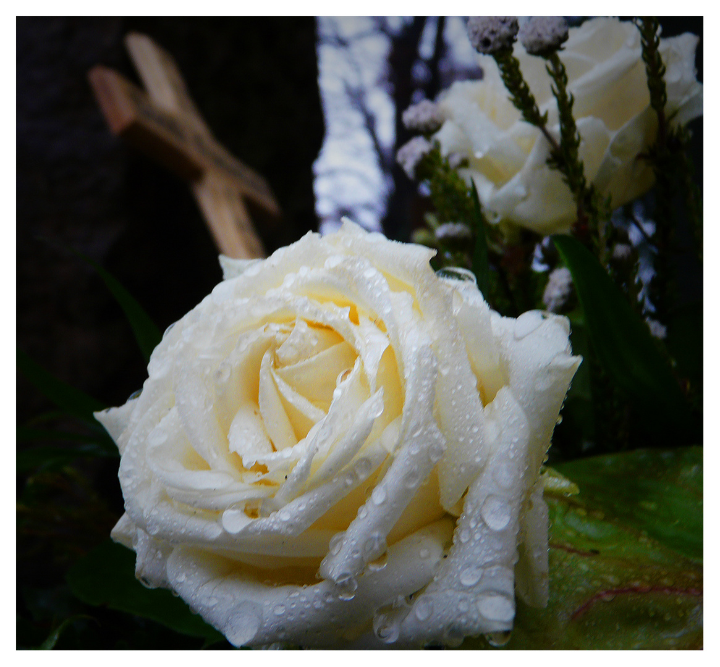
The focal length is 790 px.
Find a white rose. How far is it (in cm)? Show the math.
Pixel: (345, 449)
Endpoints: (122, 485), (554, 417)
Apparent span = sqrt((554 - 122)**2 + (485 - 417)**2) = 437 px
True span ~ 9.0 cm
Depth = focal length * true span / apparent span = 790 * 9.0 / 437 = 16.3 cm
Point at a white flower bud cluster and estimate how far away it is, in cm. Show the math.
Pixel: (492, 33)
Endpoints: (467, 36), (518, 29)
Apparent span = sqrt((518 - 467)**2 + (36 - 29)**2) = 51 px
True span ~ 1.4 cm
Depth = focal length * true span / apparent span = 790 * 1.4 / 51 = 21.7 cm
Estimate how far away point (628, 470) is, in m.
0.209
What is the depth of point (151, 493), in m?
0.170
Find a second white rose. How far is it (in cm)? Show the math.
Pixel: (594, 117)
Endpoints: (463, 173), (694, 63)
Apparent span = sqrt((694 - 463)**2 + (173 - 63)**2) = 256 px
True span ~ 7.9 cm
Depth = focal length * true span / apparent span = 790 * 7.9 / 256 = 24.4 cm
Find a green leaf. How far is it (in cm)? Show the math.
Pixel: (623, 557)
Endpoints: (575, 648), (679, 449)
Apparent span = sqrt((679 - 575)**2 + (648 - 449)**2) = 225 px
True span ~ 5.3 cm
Depth = focal length * true span / apparent span = 790 * 5.3 / 225 = 18.6 cm
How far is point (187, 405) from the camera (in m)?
0.172
